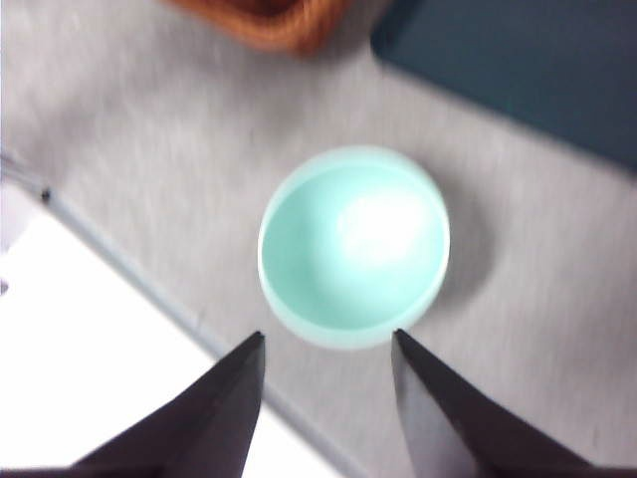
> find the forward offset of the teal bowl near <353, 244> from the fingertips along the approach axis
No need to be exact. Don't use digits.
Twenty centimetres
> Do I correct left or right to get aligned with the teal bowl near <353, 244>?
Right
